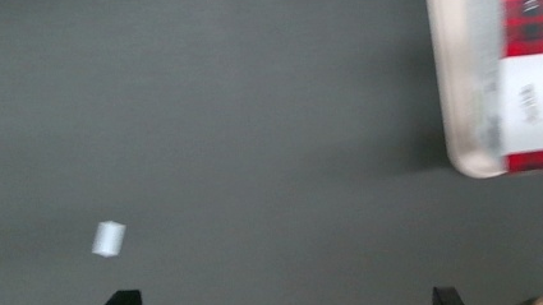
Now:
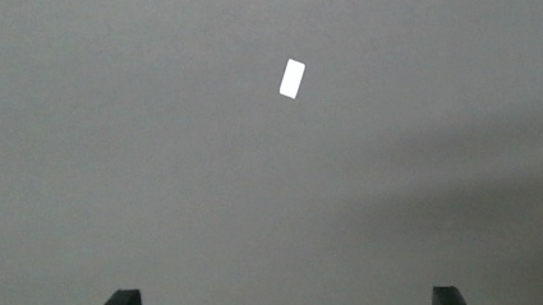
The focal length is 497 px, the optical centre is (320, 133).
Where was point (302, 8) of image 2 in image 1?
[109, 175]
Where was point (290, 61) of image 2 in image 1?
[102, 224]
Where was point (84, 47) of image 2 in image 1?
out of view
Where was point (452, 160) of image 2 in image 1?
out of view
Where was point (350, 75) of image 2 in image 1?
[162, 239]
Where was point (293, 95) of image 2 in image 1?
[106, 254]
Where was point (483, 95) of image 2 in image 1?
[294, 262]
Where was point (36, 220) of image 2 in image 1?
out of view
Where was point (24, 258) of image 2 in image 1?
out of view
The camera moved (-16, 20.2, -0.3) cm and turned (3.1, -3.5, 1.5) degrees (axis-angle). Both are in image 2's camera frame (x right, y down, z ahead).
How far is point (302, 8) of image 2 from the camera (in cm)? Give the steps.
Match in image 1: (109, 175)
Lens distortion: small
Corrected for the turn = (109, 175) rotated by (-3.1, 3.5, -1.5) degrees = (144, 206)
Disparity in y = 206 - 8 = 198 px
Pixels from centre = 206 - 133 = 73 px
Depth = (focal length * move down - pixels from centre * move ahead) / disparity = (497 * 20.2 - 73 * (-0.3)) / 198 = (10039.4 - (-21.9)) / 198 = 10061.3 / 198 = 50.8 cm
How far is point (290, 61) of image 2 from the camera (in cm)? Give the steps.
Match in image 1: (102, 224)
Lens distortion: small
Corrected for the turn = (102, 224) rotated by (-3.1, 3.5, -1.5) degrees = (138, 255)
Disparity in y = 255 - 61 = 194 px
Pixels from centre = 255 - 133 = 122 px
Depth = (focal length * move down - pixels from centre * move ahead) / disparity = (497 * 20.2 - 122 * (-0.3)) / 194 = (10039.4 - (-36.6)) / 194 = 10076 / 194 = 51.9 cm
